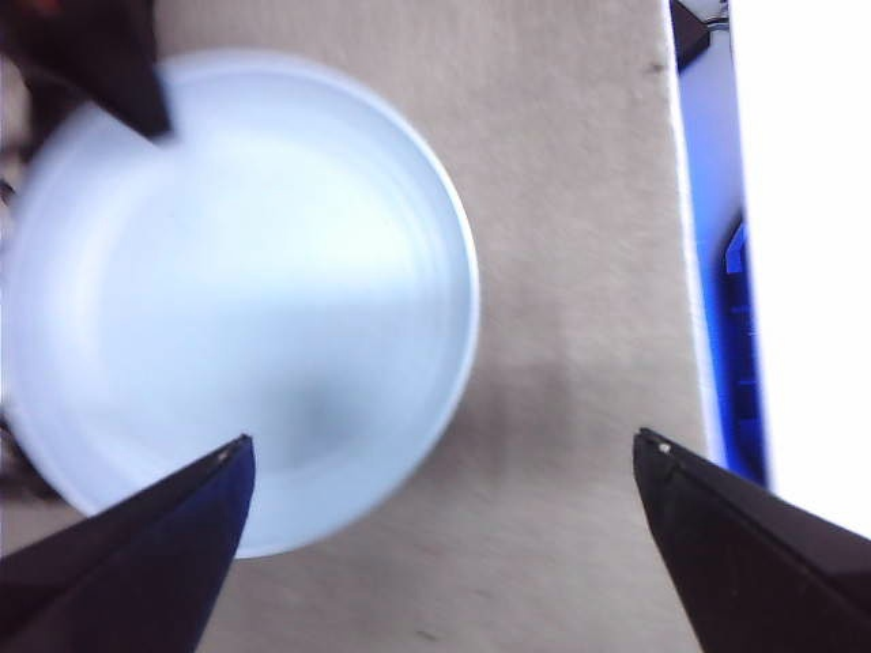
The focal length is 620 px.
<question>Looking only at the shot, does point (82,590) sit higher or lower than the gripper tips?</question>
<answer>Point (82,590) is lower in the shot.</answer>
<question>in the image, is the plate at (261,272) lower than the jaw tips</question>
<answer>No.</answer>
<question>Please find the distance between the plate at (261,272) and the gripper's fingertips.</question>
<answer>Around 162 mm, I'd say.</answer>
